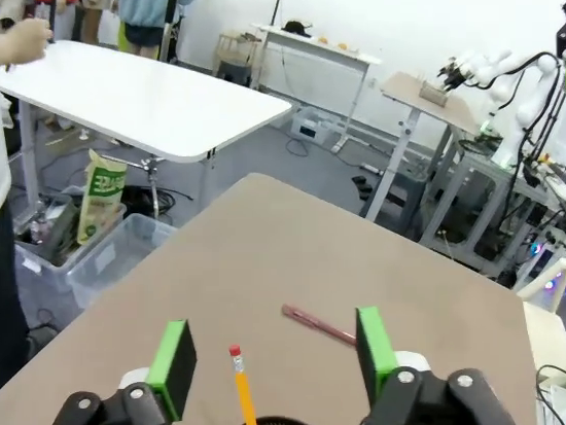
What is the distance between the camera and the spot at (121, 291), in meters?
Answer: 0.409 m
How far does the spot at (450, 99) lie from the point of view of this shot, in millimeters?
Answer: 2370 mm
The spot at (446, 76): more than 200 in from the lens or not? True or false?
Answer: false
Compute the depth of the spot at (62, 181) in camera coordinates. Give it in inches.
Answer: 82.4 in
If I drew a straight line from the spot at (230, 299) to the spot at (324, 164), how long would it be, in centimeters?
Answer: 287.0 cm
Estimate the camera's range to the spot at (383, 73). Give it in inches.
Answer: 144.9 in
